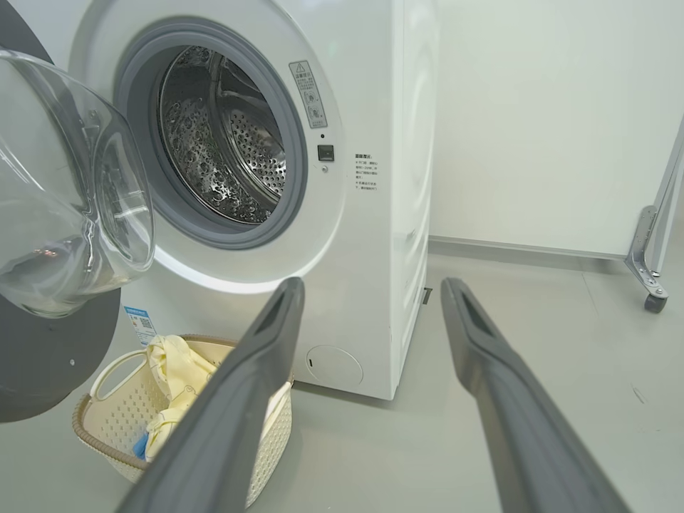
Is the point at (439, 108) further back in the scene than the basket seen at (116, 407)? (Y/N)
Y
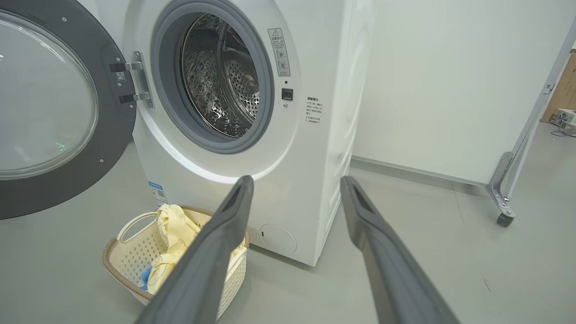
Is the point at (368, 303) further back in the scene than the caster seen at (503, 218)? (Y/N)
N
